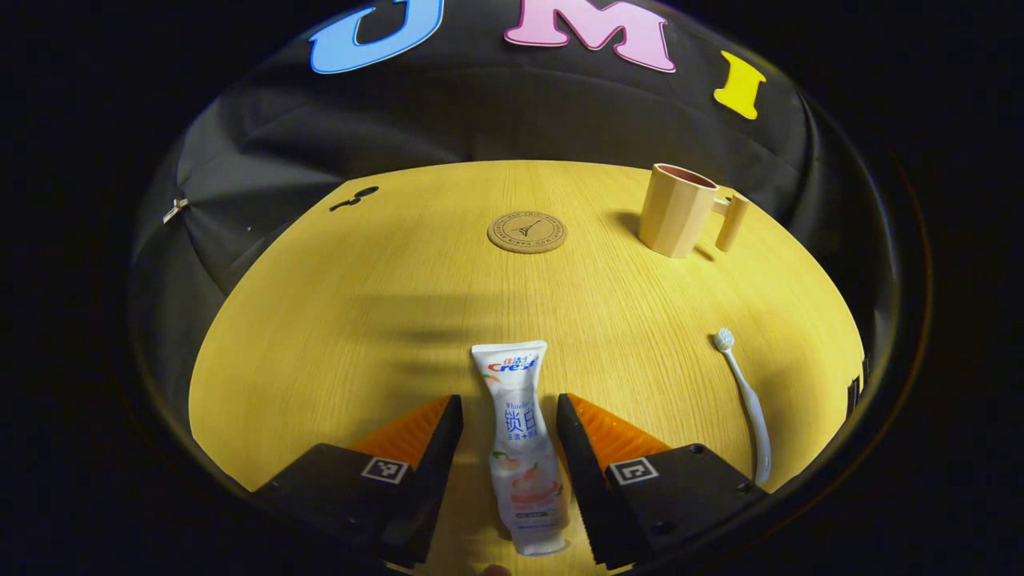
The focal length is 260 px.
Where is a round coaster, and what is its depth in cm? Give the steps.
Position in the image: (528, 233)
Opposite edges: (487, 232), (566, 232)
Size in the image = 566 - 487 = 79 px
True size ~ 9.1 cm
Distance = focal length * true size / size in the image = 260 * 9.1 / 79 = 29.9 cm
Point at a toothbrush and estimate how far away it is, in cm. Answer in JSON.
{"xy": [723, 338], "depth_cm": 16.2}
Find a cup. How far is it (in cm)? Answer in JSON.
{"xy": [681, 201], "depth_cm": 19.9}
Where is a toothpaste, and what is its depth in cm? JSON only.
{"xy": [510, 370], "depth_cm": 14.7}
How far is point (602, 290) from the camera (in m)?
0.220
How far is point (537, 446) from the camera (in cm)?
10.8
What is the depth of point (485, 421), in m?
0.137
